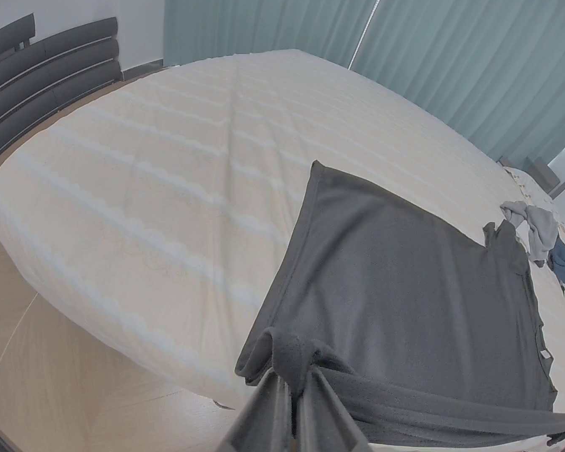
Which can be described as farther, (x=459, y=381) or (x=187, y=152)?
(x=187, y=152)

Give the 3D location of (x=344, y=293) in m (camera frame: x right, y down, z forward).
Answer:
(0.061, 0.066, 0.205)

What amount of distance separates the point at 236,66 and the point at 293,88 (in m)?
0.22

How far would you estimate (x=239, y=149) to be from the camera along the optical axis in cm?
31.8

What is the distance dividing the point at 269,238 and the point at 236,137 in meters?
0.20

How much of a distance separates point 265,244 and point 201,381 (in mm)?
144

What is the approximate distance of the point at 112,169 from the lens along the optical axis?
0.794 ft

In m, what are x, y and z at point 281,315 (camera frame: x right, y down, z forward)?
(-0.002, 0.076, 0.177)

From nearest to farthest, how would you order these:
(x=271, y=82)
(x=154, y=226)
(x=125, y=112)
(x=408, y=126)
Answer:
(x=154, y=226) → (x=125, y=112) → (x=271, y=82) → (x=408, y=126)

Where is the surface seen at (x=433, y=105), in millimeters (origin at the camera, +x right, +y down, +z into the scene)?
(1019, -871, 1229)

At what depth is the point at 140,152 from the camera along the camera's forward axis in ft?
0.89

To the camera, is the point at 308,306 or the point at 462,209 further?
the point at 462,209

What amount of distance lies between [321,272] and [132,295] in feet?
0.59

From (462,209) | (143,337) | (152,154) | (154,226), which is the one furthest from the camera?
(462,209)

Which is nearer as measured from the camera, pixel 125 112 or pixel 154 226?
pixel 154 226

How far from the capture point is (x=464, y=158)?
0.70m

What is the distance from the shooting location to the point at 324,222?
0.26m

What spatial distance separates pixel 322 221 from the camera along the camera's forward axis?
0.26 meters

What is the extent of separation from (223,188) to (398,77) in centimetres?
159.8

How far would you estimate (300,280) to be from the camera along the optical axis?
0.20 metres

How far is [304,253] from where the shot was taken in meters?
0.22

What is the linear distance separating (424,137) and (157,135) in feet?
2.52

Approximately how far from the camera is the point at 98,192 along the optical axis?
0.709ft
